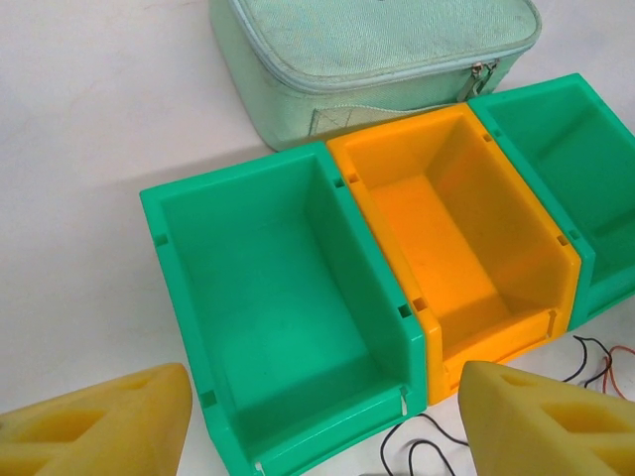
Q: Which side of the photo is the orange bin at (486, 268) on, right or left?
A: right
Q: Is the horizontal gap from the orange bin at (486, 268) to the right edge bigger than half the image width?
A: no
